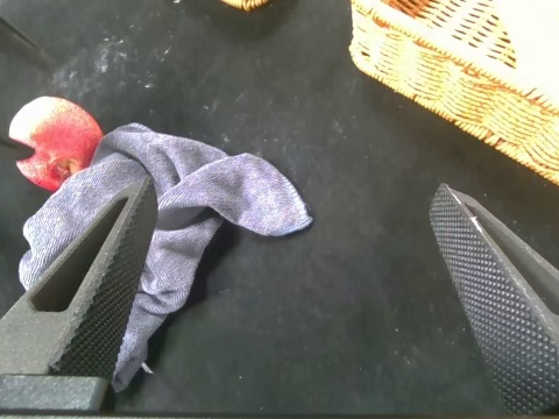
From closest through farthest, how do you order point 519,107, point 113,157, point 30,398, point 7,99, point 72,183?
point 30,398
point 519,107
point 72,183
point 113,157
point 7,99

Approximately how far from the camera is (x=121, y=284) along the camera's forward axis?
0.094 m

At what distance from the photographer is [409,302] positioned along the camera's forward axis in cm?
24.1

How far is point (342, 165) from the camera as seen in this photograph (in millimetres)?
275

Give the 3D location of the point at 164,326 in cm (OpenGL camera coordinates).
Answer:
(-8.4, -8.6, -27.3)

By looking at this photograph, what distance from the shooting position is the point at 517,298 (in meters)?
0.085

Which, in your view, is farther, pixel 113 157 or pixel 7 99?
pixel 7 99

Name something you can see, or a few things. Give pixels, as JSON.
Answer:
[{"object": "grey cloth", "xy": [163, 233]}]

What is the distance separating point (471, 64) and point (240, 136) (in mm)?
165

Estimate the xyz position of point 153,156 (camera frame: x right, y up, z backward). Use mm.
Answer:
(-90, 38, -267)

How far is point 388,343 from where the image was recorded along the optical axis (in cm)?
23.7

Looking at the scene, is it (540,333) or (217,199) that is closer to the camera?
(540,333)

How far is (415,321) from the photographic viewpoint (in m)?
0.237

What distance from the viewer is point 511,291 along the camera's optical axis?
87mm

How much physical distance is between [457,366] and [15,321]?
230mm

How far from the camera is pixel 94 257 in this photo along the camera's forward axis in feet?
0.305

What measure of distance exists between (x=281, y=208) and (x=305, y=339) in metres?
0.089

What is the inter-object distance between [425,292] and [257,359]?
0.385 feet
